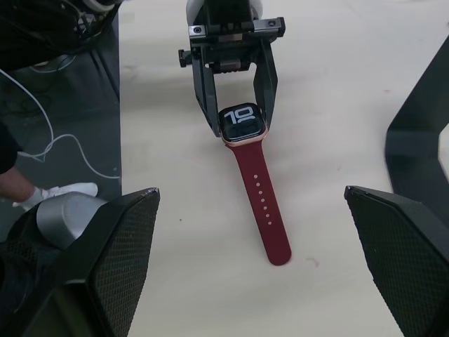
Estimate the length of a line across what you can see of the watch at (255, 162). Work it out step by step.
Real size ≈ 12.2 cm
Edges: (234, 107), (290, 252)
Size in pixels = √((290 − 234)² + (252 − 107)²) = 155 px
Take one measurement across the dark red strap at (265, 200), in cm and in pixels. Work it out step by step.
Real size ≈ 9.7 cm
Edges: (245, 145), (287, 262)
Size in pixels = √((287 − 245)² + (262 − 145)²) = 124 px
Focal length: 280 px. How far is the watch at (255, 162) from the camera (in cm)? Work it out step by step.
Distance = focal length × real size ÷ size in pixels = 280 × 12.2 ÷ 155 = 22.0 cm
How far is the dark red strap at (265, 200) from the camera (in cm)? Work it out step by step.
Distance = focal length × real size ÷ size in pixels = 280 × 9.7 ÷ 124 = 21.9 cm
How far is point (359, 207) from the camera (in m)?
0.092
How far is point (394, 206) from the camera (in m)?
0.074
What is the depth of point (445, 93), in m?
0.235
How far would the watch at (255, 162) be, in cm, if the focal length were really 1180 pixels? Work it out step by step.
Distance = focal length × real size ÷ size in pixels = 1180 × 12.2 ÷ 155 = 92.9 cm
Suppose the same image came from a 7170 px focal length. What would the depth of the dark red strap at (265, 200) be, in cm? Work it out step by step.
Distance = focal length × real size ÷ size in pixels = 7170 × 9.7 ÷ 124 = 560.9 cm
